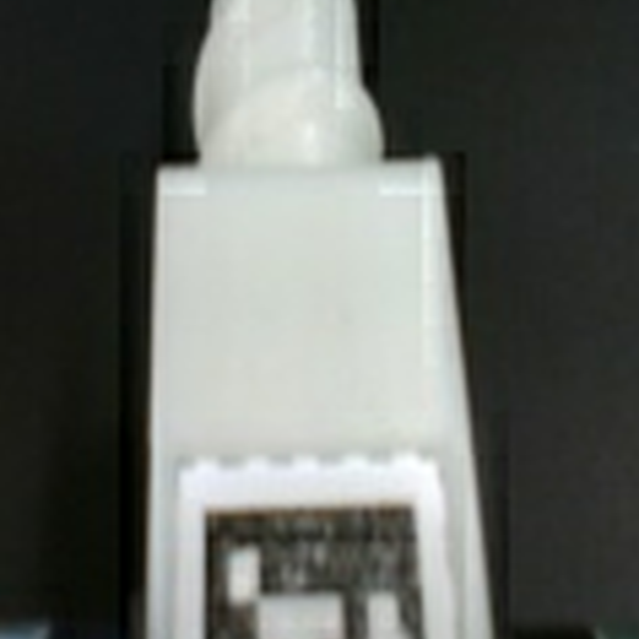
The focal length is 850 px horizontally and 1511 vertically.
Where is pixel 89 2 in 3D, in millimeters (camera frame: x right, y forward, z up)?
(-37, 133, 28)

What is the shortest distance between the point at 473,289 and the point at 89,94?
0.059 metres

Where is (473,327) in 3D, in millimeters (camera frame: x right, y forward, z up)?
(21, 120, -1)

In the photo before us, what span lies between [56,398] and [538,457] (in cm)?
6.3

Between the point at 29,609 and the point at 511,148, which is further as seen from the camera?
the point at 511,148

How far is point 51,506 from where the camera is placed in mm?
107

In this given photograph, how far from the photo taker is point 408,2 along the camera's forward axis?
137mm

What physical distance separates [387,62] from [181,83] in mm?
32

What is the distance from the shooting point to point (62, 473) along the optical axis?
10.8 centimetres

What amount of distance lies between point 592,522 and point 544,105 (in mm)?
39

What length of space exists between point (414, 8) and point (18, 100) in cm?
6.2

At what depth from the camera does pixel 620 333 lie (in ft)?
0.397

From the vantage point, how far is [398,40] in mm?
135

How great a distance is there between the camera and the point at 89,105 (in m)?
0.126

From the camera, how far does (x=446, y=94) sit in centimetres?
13.2

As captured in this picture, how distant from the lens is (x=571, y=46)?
0.448 ft

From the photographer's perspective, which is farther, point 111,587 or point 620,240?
point 620,240

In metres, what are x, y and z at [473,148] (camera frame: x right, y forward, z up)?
(0.023, 0.129, 0.014)

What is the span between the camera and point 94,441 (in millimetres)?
110

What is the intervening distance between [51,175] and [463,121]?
0.062 meters

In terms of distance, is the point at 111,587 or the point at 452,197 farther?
the point at 452,197
